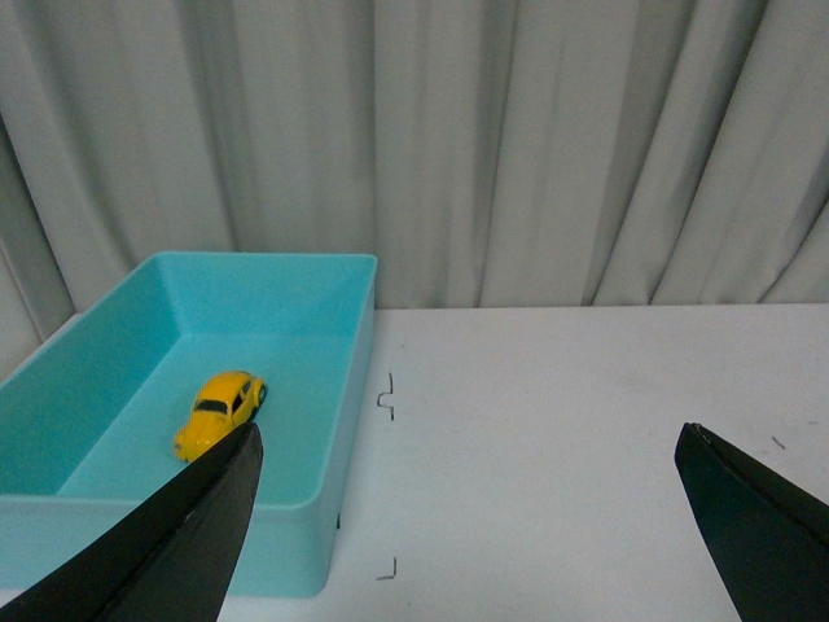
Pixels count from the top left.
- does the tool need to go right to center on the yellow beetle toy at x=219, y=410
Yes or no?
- no
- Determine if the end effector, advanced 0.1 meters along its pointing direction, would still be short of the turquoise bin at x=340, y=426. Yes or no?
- yes
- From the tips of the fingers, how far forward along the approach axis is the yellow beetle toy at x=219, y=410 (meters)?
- Still 0.244 meters.
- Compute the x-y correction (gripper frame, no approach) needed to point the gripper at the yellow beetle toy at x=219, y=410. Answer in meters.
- It's 0.164 meters left and 0.200 meters down.
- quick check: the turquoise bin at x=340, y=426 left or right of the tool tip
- Confirmed: left.
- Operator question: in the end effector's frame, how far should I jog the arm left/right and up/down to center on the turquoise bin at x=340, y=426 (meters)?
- It's 0.056 meters left and 0.158 meters down.
